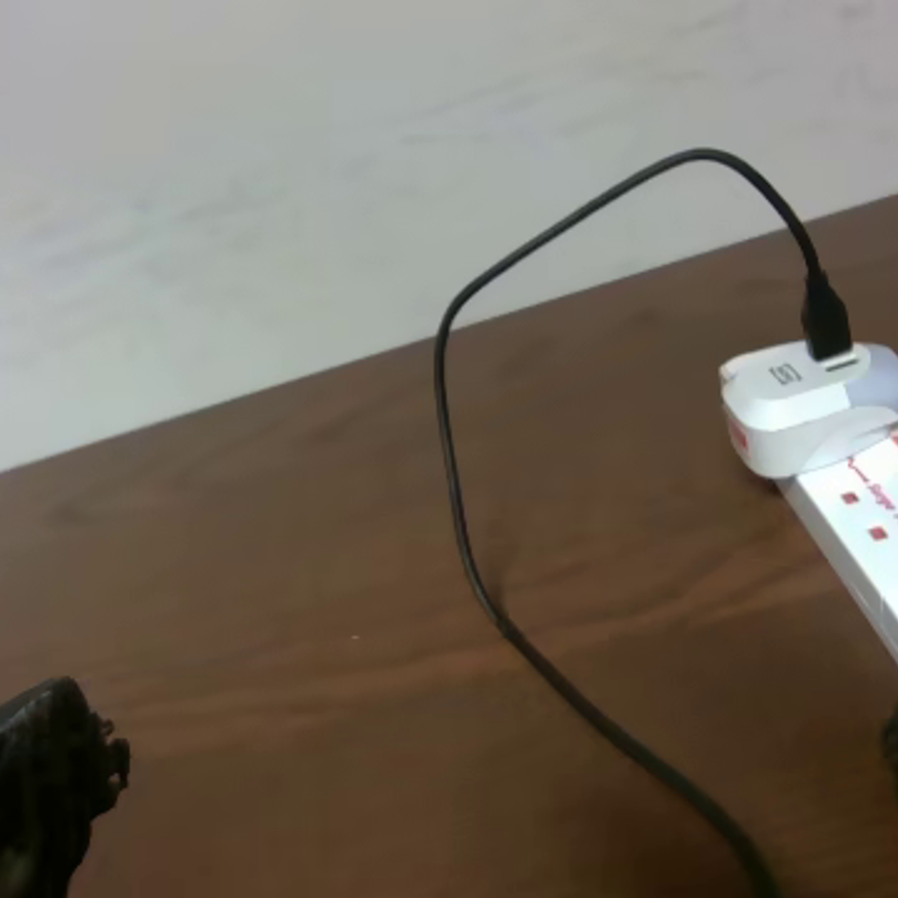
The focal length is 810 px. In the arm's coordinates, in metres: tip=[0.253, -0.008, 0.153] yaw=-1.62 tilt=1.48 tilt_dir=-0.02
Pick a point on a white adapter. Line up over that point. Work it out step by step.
White adapter: pixel (816, 397)
Spot straight below the gripper: below the picture
Offset right in the picture: about 0.104 m
Offset up in the picture: about 0.220 m
Picture right, in the arm's axes = (cos(yaw), sin(yaw)) = (cos(-1.62), sin(-1.62)) = (-0.049, -0.999)
Picture up, in the arm's axes = (-sin(yaw), cos(yaw)) = (0.999, -0.049)
Move = offset right * picture right + offset up * picture up = 0.104 * (-0.049, -0.999) + 0.220 * (0.999, -0.049) = (0.215, -0.115) m
Goal = tip + move = (0.253, -0.008) + (0.215, -0.115) = (0.468, -0.123) m
Length of the move = sqrt(0.215^2 + (-0.115)^2) = 0.244 m
Already lined up (within 0.02 m)? 0.244 >= 0.02, so no
